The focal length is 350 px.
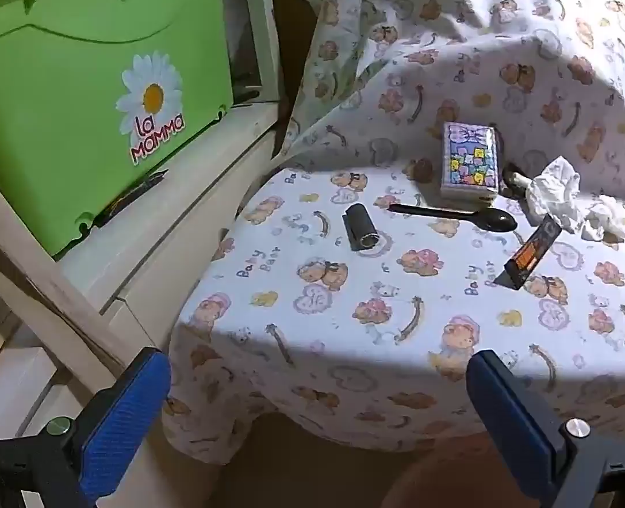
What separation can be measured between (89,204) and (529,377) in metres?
0.382

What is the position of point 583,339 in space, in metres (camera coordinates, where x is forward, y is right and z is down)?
(0.177, 0.177, 0.057)

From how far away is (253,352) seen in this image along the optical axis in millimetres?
223

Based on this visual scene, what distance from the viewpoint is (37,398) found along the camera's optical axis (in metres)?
0.190

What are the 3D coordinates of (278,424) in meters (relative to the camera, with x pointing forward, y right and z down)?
(0.565, -0.060, 0.298)

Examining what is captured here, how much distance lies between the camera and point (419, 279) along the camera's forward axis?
0.239 m

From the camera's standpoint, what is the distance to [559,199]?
264 mm

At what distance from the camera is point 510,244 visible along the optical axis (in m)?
0.254

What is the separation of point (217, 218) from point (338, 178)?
16.0 cm

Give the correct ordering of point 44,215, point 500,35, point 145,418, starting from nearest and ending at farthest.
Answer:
point 145,418 < point 44,215 < point 500,35

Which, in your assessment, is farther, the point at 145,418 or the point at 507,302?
the point at 507,302

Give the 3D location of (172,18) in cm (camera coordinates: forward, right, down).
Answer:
(31.5, -16.1, -26.8)

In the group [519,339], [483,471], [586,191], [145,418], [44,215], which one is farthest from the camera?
[483,471]

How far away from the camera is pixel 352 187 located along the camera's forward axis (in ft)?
1.123

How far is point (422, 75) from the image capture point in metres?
0.289

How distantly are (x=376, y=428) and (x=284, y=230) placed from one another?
191 mm

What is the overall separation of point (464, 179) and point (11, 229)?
1.179ft

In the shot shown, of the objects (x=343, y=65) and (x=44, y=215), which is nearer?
(x=44, y=215)

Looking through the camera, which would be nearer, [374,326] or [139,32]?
[374,326]

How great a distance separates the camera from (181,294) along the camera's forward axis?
14.38 inches

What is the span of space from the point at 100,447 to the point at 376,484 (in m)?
0.534

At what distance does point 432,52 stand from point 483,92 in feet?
0.202

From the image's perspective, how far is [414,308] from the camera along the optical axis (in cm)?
22.1
